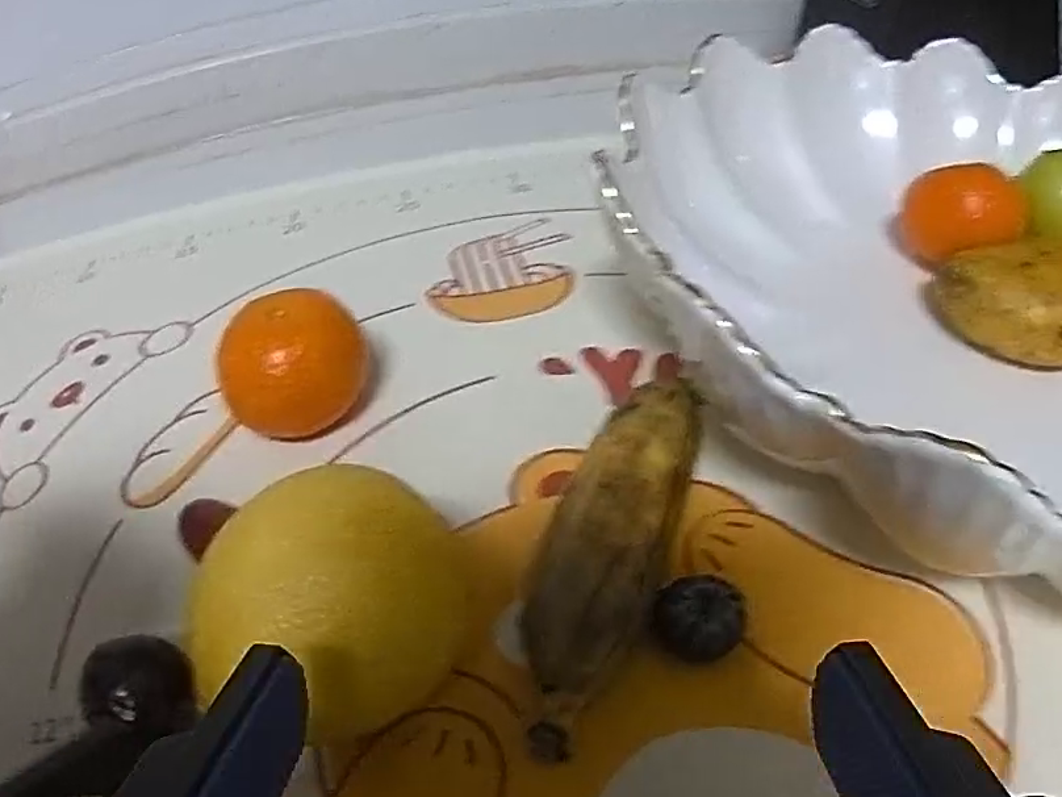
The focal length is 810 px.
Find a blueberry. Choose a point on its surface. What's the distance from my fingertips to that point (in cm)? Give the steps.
Where the fingertips would meet: pixel (562, 657), depth ≈ 12.9 cm
Blueberry: pixel (697, 616), depth ≈ 17.5 cm
Forward = object depth − fingertip depth = 17.5 − 12.9 = 4.6 cm
Right of the fingertips ≈ 3.0 cm
Down from the fingertips ≈ 0.4 cm
Distance = √(forward² + right² + down²) = √(4.6² + 3.0² + 0.4²) = 5.5 cm
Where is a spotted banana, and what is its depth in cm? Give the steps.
Location: (614, 543)
Edges: (541, 530), (666, 583)
Size in the image = √((666 − 541)² + (583 − 530)²) = 136 px
Real size ≈ 3.0 cm
Distance = focal length × real size / size in the image = 810 × 3.0 / 136 = 17.9 cm
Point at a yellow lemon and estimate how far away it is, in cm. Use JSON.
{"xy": [329, 599], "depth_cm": 14.1}
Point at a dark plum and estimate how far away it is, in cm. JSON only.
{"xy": [138, 677], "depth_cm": 15.6}
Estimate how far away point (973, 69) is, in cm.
30.1
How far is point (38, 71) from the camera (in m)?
0.352
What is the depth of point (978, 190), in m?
0.249
